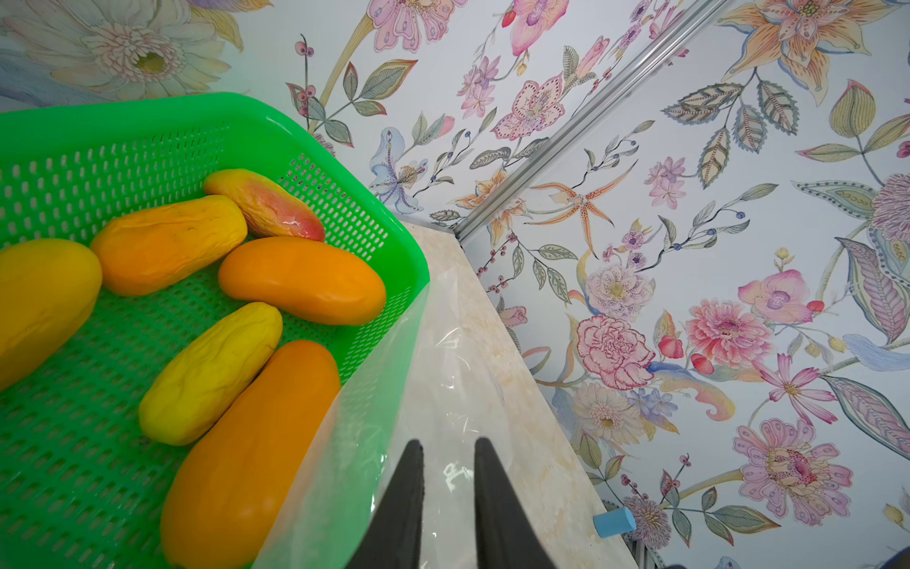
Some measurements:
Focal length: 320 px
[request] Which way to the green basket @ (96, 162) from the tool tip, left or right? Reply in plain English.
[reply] For alignment with the green basket @ (96, 162), the direction of travel is left.
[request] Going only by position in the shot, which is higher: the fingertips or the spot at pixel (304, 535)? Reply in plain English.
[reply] In the shot, the fingertips appear higher than the spot at pixel (304, 535).
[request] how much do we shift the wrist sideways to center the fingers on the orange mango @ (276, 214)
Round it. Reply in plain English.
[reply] The left/right displacement of the orange mango @ (276, 214) relative to the tool tip is 18 centimetres left.
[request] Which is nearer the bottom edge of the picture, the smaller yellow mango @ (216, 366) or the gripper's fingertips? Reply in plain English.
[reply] The gripper's fingertips are closer to the bottom edge than the smaller yellow mango @ (216, 366).
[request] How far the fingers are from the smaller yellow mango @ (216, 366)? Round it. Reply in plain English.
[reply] Straight-line range from the fingertips to the smaller yellow mango @ (216, 366): 19 centimetres.
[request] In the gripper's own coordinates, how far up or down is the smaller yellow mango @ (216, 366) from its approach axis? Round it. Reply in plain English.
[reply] The gripper's vertical error to the smaller yellow mango @ (216, 366), expressed in its own frame, is 5 centimetres down.
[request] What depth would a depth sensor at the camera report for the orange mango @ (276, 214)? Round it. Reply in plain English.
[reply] The depth of the orange mango @ (276, 214) is 32 centimetres.
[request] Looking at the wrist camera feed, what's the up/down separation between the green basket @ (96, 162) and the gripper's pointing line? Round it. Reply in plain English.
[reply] To line the gripper up with the green basket @ (96, 162) in its own frame, it must move 6 centimetres up.
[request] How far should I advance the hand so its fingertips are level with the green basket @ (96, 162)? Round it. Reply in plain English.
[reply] Projected onto the approach axis, the distance from the fingertips to the green basket @ (96, 162) comes to 15 centimetres.
